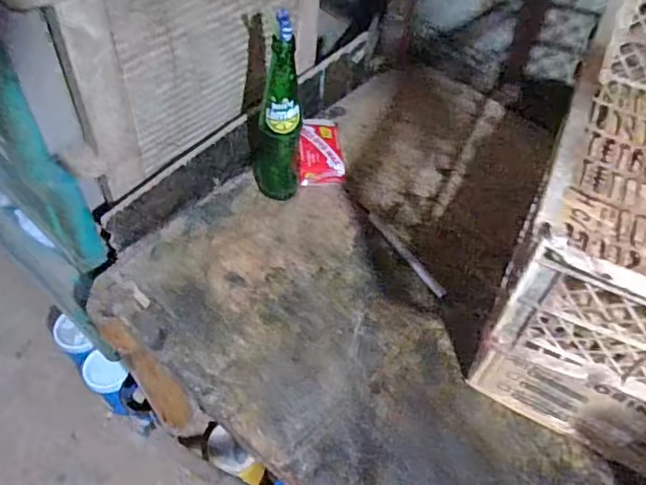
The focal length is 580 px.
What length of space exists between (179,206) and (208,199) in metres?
0.04

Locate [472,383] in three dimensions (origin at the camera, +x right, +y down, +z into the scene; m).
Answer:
(0.163, 0.154, 0.630)

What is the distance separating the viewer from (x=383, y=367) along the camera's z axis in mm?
645

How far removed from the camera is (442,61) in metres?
0.99

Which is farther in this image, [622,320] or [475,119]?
[475,119]

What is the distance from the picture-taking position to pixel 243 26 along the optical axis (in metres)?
0.70

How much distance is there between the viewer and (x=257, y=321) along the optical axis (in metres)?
0.67

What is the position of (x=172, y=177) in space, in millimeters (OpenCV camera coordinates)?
(-188, -82, 722)

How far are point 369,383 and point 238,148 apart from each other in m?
0.36

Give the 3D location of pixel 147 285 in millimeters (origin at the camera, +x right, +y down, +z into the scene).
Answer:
(-211, 51, 695)

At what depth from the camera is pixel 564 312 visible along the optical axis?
0.41 meters

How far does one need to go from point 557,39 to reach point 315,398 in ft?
2.07

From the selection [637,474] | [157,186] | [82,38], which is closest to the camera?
[82,38]

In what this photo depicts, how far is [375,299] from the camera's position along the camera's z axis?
2.295 feet

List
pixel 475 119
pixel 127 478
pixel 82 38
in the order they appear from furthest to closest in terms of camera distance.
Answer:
pixel 127 478 > pixel 475 119 > pixel 82 38

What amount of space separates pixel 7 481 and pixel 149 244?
0.66 metres

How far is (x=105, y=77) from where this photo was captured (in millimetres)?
571

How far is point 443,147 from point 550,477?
1.574ft

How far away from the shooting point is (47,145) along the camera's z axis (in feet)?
1.98

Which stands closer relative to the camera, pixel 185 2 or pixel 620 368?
pixel 620 368

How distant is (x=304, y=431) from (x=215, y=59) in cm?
44.1

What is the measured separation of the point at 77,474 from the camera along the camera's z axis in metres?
1.06
